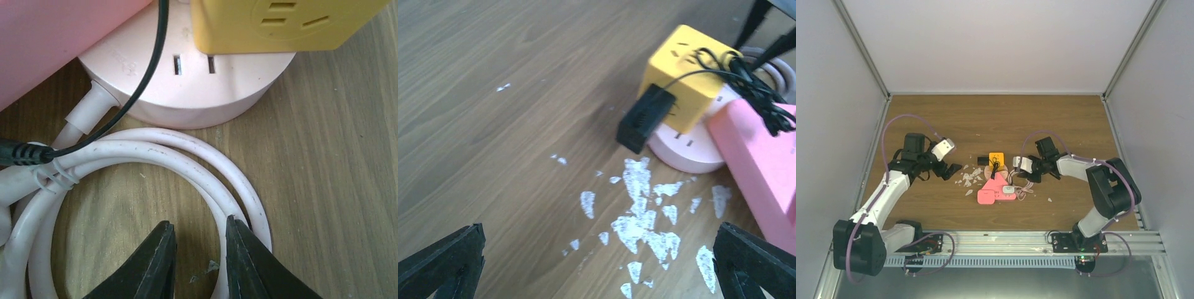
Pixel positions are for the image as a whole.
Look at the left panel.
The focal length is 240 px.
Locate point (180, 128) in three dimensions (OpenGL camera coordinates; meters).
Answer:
(-0.009, 0.010, -0.110)

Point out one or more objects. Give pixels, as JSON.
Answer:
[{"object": "white cable coil", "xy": [186, 156]}]

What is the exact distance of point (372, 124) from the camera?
0.425 feet

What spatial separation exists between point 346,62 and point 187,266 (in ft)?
0.443

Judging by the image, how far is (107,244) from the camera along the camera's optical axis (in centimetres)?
10.0

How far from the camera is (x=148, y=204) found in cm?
10.6

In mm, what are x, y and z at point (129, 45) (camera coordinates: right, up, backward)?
(-25, 37, -86)

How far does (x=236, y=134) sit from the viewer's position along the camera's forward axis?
11.7 centimetres

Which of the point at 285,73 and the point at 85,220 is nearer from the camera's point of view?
the point at 85,220

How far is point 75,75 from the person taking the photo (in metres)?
0.111

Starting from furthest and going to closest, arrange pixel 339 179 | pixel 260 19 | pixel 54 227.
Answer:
pixel 339 179, pixel 54 227, pixel 260 19

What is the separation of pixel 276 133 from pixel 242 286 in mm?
72

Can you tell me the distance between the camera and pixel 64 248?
0.098 metres

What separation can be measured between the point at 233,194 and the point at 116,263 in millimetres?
57

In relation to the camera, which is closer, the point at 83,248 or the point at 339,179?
the point at 83,248

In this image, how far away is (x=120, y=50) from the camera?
0.280ft

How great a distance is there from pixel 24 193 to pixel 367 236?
14.7 cm

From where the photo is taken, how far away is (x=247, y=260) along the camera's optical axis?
6.4 centimetres
